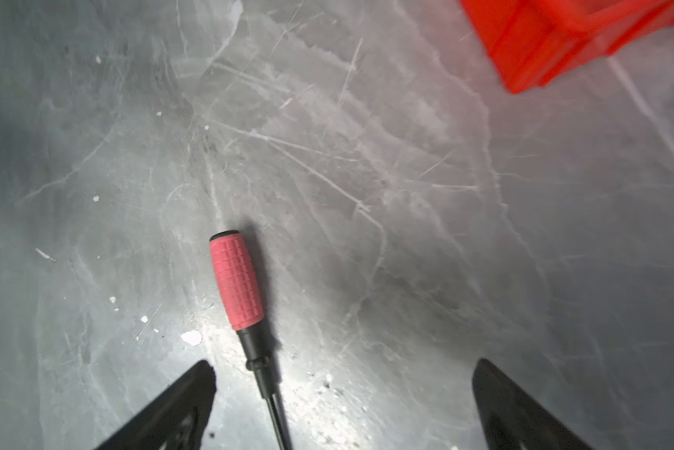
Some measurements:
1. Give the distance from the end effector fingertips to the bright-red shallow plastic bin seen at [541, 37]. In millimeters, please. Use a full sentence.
The gap between the jaw tips and the bright-red shallow plastic bin seen at [541, 37] is about 181 millimeters.
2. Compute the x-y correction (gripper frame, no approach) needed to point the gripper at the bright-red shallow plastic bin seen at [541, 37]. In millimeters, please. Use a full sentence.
In the gripper frame, pointing the fingers straight at the bright-red shallow plastic bin seen at [541, 37] calls for a shift of 107 millimeters right and 110 millimeters up.
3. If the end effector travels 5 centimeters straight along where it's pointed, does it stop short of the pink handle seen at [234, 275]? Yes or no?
yes
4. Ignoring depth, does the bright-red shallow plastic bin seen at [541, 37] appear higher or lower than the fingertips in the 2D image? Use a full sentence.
The bright-red shallow plastic bin seen at [541, 37] is higher in the 2D image.
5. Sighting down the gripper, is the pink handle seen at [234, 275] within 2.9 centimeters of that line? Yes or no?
no
